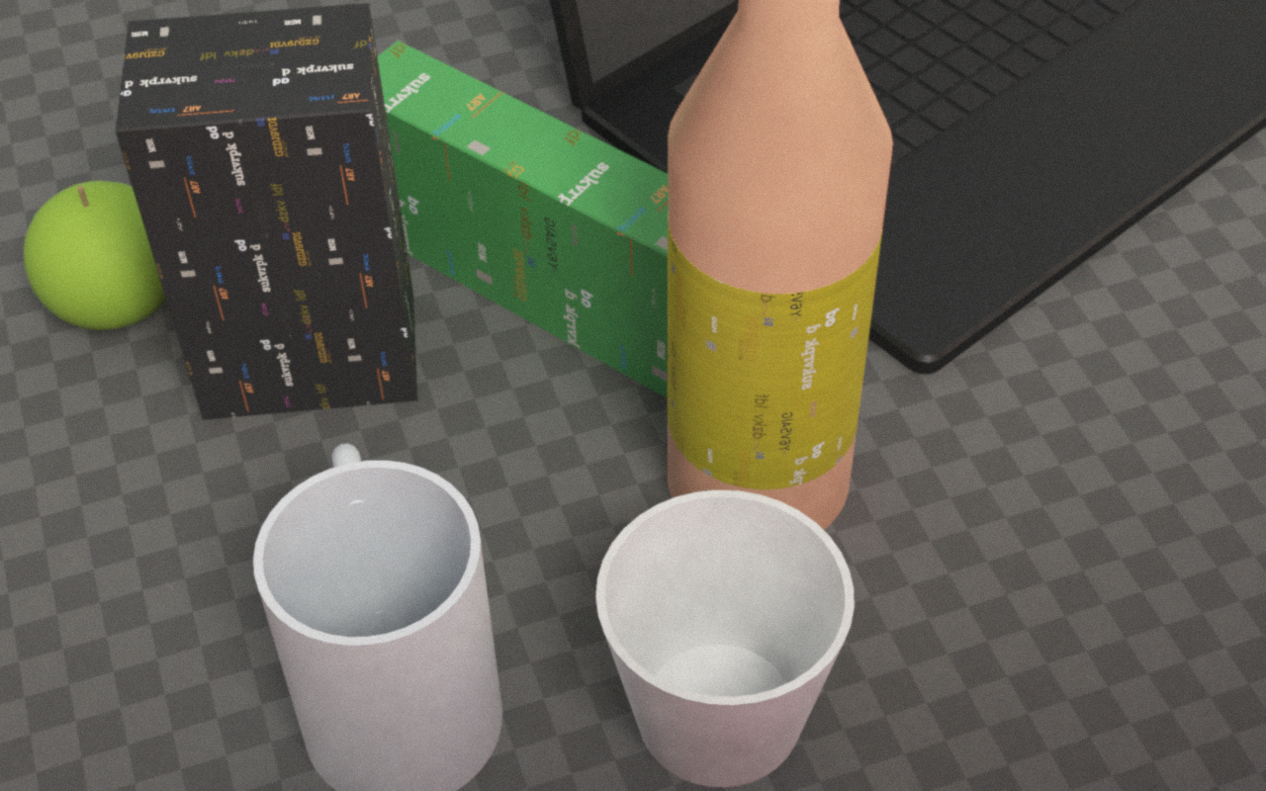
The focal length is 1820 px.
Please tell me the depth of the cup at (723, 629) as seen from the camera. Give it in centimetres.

Roughly 69.5 centimeters

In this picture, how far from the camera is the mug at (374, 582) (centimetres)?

Roughly 67.6 centimeters

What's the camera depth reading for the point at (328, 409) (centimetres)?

Roughly 78.5 centimeters

